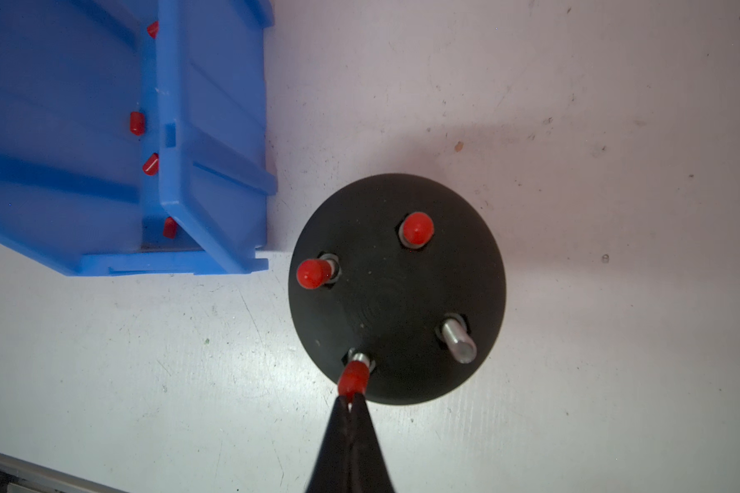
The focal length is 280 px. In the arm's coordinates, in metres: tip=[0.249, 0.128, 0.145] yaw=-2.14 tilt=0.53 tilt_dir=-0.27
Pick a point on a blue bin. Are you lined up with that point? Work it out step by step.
Blue bin: at (67, 65)
Going straight down, the gripper lands at: (366, 375)
Offset right in the image ≈ -0.240 m
Offset up in the image ≈ 0.186 m
Image right, in the arm's axes = (cos(yaw), sin(yaw)) = (cos(-2.14), sin(-2.14)) = (-0.539, -0.842)
Image up, in the arm's axes = (-sin(yaw), cos(yaw)) = (0.842, -0.539)
Move = offset right × image right + offset up × image up = -0.240 × (-0.539, -0.842) + 0.186 × (0.842, -0.539) = (0.286, 0.102) m
New position = tip + move = (0.249, 0.128) + (0.286, 0.102) = (0.535, 0.230) m
Distance to move = √(0.286² + 0.102²) = 0.304 m
Lined up (within 0.02 m)? 0.304 ≥ 0.02, so no
